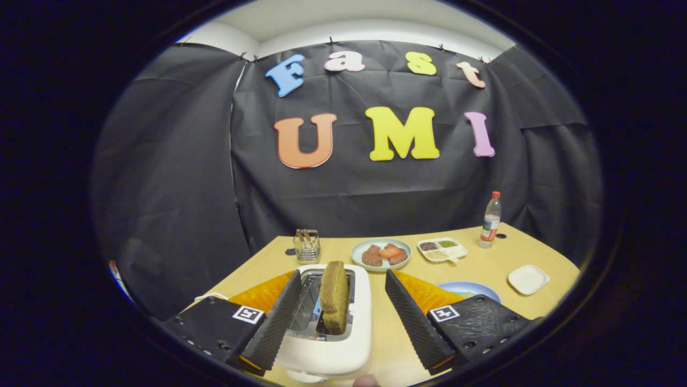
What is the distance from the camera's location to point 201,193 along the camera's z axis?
0.56 m

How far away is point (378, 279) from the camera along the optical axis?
0.41m

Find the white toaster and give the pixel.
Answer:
(333,344)

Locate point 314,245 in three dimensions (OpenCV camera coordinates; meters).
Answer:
(-0.107, 0.178, 0.521)

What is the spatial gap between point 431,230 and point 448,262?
0.41 m

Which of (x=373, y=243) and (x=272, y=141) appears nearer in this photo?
(x=373, y=243)

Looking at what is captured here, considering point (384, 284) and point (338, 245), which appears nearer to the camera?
point (384, 284)

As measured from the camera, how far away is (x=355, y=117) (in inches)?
30.38

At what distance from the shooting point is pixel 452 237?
2.034 feet

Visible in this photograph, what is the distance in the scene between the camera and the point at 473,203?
0.80m

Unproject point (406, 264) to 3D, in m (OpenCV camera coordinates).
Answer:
(0.178, 0.240, 0.479)

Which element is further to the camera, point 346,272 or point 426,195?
point 426,195

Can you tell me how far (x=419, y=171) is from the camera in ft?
2.61

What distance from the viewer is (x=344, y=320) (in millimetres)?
133

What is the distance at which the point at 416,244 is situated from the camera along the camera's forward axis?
60.9cm

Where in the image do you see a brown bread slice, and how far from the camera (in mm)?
[335, 303], 123 mm

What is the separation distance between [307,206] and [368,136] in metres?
0.49

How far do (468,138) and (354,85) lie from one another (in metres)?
0.70

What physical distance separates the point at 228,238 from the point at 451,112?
142.1 centimetres
